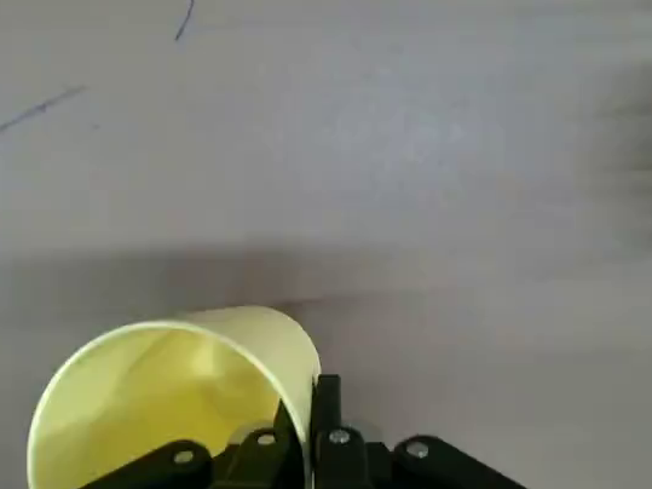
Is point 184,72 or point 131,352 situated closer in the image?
point 131,352

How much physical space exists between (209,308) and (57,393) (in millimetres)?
80

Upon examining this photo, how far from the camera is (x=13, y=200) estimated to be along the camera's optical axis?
0.208 m

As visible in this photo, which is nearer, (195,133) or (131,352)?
(131,352)

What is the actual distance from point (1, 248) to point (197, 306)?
89 millimetres

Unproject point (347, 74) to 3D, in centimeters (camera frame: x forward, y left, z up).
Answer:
(20.3, -1.0, 7.5)

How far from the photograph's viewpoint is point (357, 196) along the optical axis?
0.208 meters

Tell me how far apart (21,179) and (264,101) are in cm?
11.2

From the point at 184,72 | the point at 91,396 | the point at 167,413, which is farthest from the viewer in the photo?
the point at 184,72

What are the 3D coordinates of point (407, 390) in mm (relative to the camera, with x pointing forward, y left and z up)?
(216, -38, -67)

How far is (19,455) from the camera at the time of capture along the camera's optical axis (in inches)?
8.62

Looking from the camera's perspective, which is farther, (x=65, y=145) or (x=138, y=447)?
(x=65, y=145)

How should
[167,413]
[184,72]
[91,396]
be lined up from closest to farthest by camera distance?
1. [91,396]
2. [167,413]
3. [184,72]

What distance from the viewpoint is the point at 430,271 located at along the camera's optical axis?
0.211 m

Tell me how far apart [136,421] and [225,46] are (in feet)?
0.504

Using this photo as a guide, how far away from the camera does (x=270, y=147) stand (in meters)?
0.206

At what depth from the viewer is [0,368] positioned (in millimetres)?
215

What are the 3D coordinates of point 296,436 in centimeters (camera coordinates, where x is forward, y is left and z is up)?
(11.9, 0.7, -4.8)

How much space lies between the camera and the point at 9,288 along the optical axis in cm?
21.2

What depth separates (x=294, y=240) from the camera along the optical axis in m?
0.210

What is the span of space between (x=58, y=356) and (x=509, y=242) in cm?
21.0

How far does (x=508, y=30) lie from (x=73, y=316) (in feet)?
0.760

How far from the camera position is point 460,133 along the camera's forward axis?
0.674 ft
